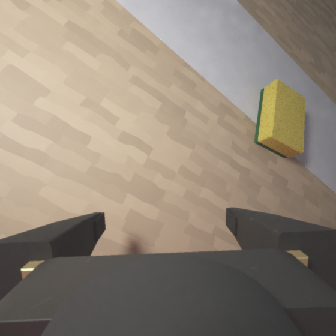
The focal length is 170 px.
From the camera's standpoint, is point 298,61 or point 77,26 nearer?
point 77,26

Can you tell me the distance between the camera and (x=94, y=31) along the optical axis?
215 mm

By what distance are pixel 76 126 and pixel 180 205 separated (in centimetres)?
14.9

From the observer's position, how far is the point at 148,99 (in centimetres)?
22.5

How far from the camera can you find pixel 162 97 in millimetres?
234

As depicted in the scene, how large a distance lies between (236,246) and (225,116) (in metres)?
0.19

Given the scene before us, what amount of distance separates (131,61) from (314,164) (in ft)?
1.21

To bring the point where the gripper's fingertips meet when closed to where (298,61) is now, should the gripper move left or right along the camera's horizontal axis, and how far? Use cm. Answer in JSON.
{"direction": "right", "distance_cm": 28.8}

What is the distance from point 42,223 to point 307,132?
0.45m

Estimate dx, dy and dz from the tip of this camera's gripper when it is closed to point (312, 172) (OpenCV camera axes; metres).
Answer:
(0.273, -0.035, 0.175)

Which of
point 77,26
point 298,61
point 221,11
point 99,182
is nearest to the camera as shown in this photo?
point 99,182

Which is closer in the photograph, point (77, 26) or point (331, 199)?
point (77, 26)

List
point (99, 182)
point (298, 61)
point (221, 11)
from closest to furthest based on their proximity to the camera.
point (99, 182), point (221, 11), point (298, 61)

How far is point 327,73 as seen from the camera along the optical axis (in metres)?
0.42

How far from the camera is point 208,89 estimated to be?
26.7 cm

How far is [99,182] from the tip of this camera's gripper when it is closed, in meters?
0.08

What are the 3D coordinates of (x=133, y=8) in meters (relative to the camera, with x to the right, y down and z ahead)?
(-0.049, -0.224, 0.243)

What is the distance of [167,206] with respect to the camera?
0.679ft

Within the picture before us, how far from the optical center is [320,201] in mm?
317

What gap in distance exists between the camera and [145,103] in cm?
22.3

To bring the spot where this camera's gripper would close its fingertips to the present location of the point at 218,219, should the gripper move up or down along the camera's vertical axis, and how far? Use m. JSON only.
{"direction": "down", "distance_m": 0.025}

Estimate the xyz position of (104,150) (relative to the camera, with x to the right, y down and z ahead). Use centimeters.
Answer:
(-7.0, -2.0, 19.3)

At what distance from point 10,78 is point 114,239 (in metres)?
0.19

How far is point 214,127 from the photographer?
258 mm

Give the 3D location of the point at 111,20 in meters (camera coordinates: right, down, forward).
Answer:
(-0.074, -0.194, 0.227)
